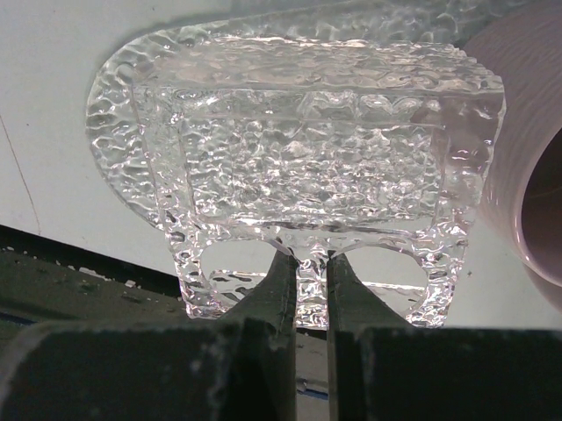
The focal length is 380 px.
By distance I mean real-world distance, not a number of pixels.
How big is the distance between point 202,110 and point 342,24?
10.4 cm

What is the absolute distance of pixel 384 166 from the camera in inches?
4.01

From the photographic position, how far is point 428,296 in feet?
0.40

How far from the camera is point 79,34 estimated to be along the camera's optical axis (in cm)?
18.4

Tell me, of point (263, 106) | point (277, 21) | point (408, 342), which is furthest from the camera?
point (277, 21)

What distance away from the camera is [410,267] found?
0.12 meters

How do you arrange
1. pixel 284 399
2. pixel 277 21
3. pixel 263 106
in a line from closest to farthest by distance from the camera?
pixel 284 399 → pixel 263 106 → pixel 277 21

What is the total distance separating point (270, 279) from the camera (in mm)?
109

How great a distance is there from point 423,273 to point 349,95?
2.43 inches

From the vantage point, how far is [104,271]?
253mm

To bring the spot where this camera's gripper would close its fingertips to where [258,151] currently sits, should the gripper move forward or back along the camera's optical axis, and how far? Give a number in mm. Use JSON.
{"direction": "back", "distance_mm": 42}

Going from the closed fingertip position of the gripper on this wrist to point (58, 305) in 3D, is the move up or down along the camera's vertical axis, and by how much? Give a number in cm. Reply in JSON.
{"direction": "down", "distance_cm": 4.6}

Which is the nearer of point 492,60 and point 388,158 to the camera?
point 388,158

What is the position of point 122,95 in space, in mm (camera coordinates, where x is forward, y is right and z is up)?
(195, -78, 58)

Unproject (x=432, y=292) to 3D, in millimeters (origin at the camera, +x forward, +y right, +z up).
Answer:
(121, 50, -27)

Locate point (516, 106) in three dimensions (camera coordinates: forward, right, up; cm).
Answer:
(11.5, 7.7, 3.4)

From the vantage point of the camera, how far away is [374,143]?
0.325 ft

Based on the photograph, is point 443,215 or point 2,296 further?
point 2,296

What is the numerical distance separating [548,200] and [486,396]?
0.621 feet

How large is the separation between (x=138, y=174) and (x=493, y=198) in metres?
0.18

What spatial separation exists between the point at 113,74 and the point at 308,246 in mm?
138

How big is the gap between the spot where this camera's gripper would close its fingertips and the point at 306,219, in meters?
0.04

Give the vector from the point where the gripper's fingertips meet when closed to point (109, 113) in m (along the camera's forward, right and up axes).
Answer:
(0.052, -0.100, 0.067)

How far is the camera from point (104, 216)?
0.764ft

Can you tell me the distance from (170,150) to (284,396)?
0.236 feet

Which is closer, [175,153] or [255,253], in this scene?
[175,153]

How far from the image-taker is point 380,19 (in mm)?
169
